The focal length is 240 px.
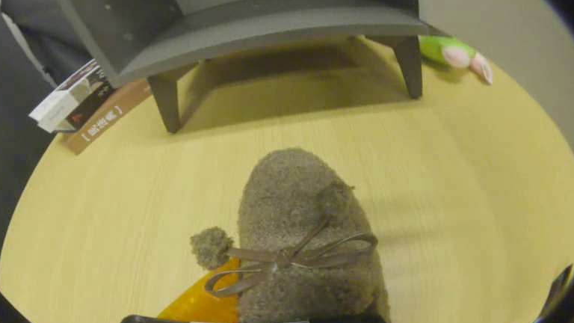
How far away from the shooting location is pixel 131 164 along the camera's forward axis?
0.902 ft

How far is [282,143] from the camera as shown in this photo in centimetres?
26.5

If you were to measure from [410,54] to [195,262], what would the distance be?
1.157 ft

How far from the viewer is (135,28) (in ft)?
0.683

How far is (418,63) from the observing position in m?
0.250

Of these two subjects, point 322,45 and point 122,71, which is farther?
point 322,45

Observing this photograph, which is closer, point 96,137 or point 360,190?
point 360,190

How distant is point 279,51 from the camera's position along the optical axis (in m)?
0.432

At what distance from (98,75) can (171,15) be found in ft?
0.595

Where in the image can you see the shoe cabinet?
(241, 3)

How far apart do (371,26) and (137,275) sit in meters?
0.346

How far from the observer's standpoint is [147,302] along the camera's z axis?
0.146 meters

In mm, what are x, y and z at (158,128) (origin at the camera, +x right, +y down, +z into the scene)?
(-189, -57, 318)

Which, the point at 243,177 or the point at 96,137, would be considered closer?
the point at 243,177

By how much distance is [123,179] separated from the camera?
25.6 centimetres

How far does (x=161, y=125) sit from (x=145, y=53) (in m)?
0.139

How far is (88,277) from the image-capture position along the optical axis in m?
0.157

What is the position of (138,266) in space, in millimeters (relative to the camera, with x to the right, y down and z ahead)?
(-133, 114, 172)
